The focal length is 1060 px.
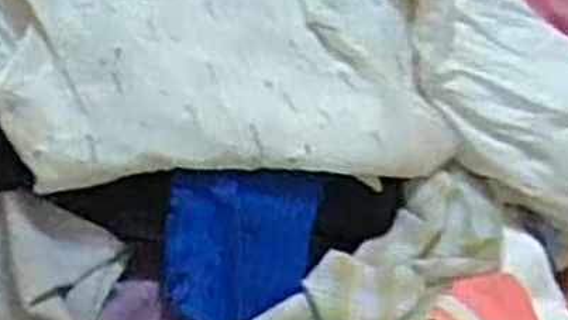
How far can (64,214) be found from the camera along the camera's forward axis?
3.371 feet

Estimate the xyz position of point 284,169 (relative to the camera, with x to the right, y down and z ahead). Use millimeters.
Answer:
(0, 10, 1047)

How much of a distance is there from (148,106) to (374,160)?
0.258m

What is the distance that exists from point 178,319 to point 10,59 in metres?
0.299

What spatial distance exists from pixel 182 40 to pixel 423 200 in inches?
12.87

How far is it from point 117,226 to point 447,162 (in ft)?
1.247

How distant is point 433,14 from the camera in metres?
1.236

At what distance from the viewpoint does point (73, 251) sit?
103.2 centimetres

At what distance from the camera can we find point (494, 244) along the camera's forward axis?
119.2cm

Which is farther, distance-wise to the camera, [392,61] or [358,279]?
[392,61]

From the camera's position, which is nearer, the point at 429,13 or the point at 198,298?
the point at 198,298

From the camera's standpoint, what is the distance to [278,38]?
1.115 m

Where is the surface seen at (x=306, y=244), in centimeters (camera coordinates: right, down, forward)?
(2.3, 8.5, 107.4)

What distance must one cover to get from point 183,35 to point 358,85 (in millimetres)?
204

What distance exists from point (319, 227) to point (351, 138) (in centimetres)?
9.8

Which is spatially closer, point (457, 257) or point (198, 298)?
point (198, 298)

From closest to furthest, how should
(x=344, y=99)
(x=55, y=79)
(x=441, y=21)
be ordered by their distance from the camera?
(x=55, y=79) < (x=344, y=99) < (x=441, y=21)

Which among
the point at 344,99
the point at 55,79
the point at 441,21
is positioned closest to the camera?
the point at 55,79

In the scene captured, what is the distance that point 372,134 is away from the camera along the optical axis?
1107 millimetres

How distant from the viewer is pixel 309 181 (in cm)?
106.6

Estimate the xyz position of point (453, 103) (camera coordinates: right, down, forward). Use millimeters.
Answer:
(190, -63, 1191)

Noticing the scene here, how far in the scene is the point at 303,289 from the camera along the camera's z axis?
3.450 ft

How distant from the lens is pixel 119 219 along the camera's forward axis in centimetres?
103.0
